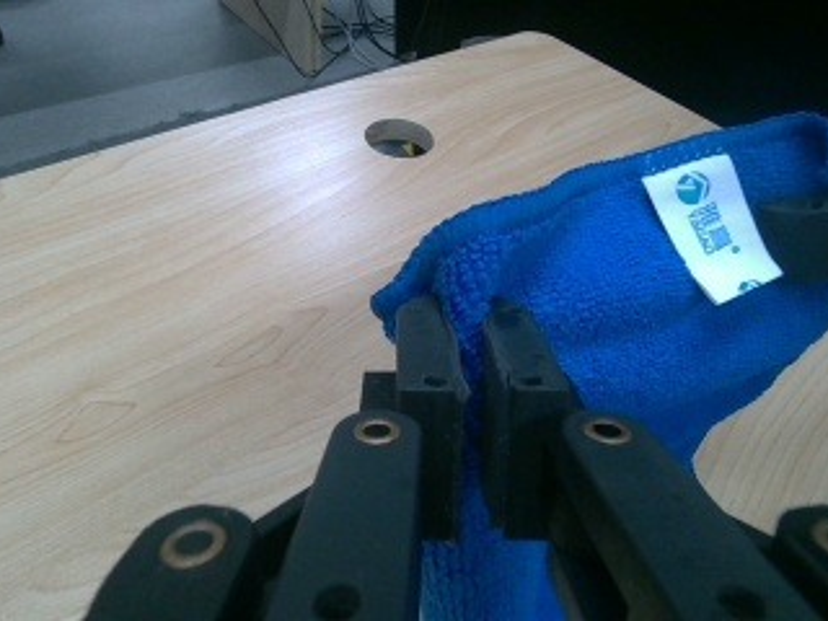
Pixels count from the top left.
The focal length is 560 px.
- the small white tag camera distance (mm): 134
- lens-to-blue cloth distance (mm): 123
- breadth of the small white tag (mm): 20
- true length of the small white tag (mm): 33
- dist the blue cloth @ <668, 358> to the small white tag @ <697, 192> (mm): 42
